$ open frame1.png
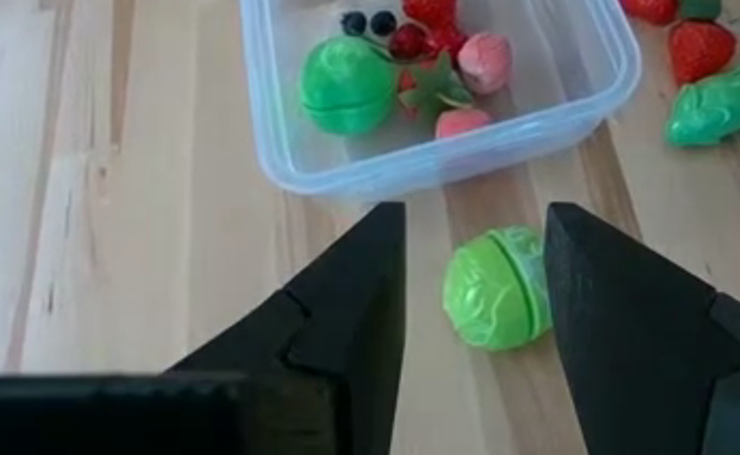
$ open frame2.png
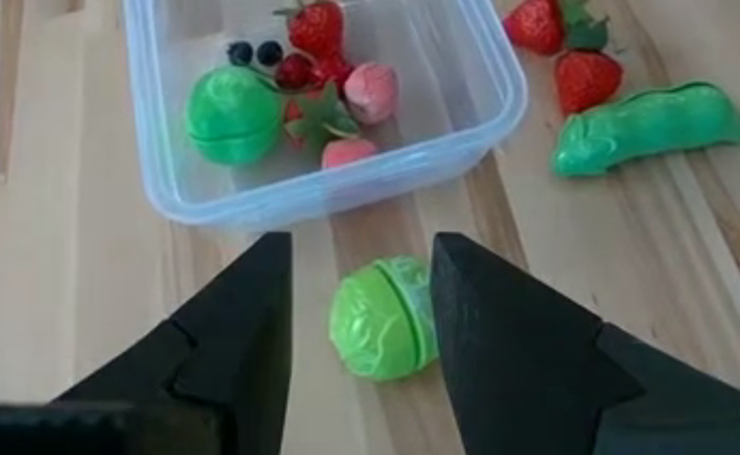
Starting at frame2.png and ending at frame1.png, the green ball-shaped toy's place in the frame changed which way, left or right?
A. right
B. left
A.
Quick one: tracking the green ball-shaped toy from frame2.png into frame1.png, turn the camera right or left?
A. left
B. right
B.
